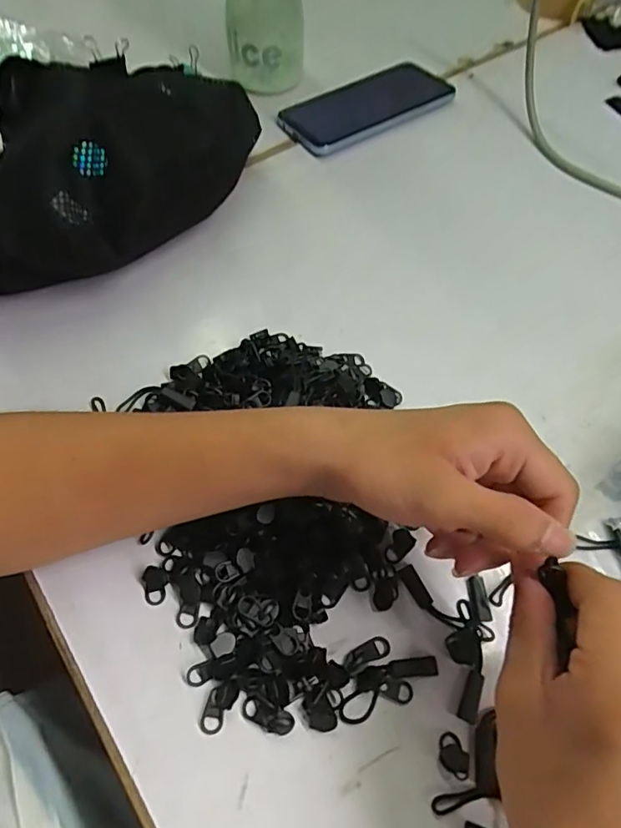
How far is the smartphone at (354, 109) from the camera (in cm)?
49.6
